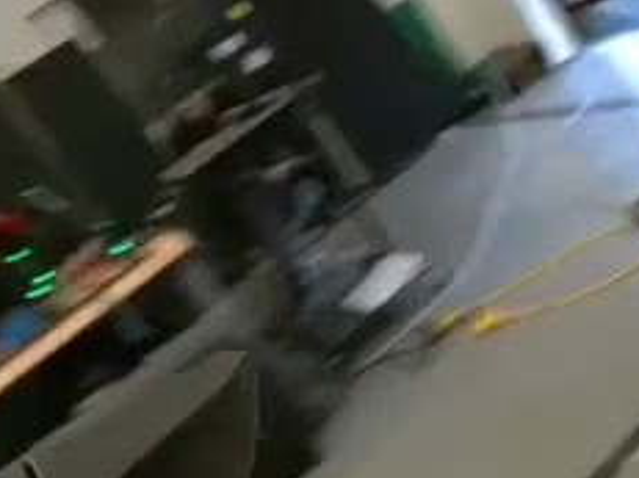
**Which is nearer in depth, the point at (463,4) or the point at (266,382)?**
That would be the point at (266,382).

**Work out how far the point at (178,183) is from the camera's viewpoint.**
The camera is 11.4 feet from the point at (178,183).

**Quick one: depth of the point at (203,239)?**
About 11.4 feet from the camera.

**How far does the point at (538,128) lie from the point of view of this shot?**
It's roughly 15.0 feet from the lens.

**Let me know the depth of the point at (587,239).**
It's about 10.2 feet away.

